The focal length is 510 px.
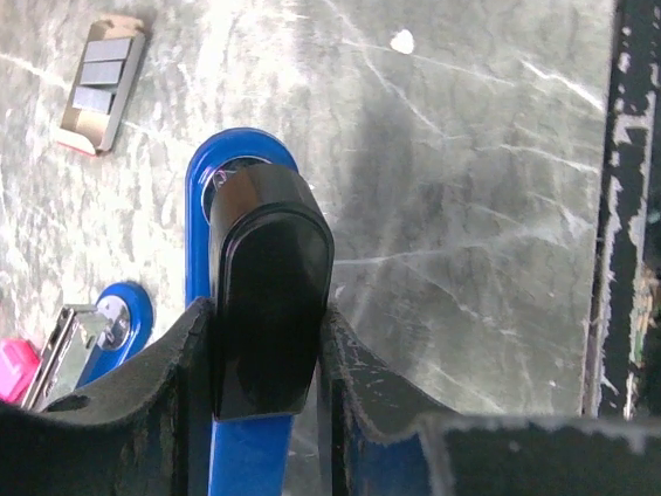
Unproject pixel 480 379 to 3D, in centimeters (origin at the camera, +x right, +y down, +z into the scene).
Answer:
(5.2, 4.6, 18.0)

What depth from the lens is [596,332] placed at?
6.57 inches

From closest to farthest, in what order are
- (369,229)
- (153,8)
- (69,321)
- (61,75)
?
(369,229) < (69,321) < (153,8) < (61,75)

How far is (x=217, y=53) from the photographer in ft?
0.81

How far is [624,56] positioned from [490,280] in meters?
0.08

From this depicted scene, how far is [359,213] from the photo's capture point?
0.678 ft

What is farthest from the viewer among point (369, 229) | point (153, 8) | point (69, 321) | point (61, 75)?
point (61, 75)

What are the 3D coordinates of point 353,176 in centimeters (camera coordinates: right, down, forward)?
(0.9, -3.0, 20.9)

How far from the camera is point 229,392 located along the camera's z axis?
0.08 meters

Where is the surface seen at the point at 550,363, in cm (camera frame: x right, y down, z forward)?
(7.2, 3.8, 17.2)

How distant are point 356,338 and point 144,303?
0.546 feet

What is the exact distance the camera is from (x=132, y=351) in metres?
0.25

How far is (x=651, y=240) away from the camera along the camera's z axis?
16.3cm

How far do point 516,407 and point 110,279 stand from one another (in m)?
0.21

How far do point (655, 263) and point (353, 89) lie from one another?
12.6 centimetres

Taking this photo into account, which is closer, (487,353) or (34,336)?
(487,353)

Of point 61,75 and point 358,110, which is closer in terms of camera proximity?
point 358,110

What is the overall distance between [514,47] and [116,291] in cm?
21.0

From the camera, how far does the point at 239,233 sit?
115 mm

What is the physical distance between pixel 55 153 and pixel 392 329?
0.771ft

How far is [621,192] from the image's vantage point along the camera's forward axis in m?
0.17

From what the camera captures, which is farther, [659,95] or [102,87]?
[102,87]

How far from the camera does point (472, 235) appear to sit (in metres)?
0.19
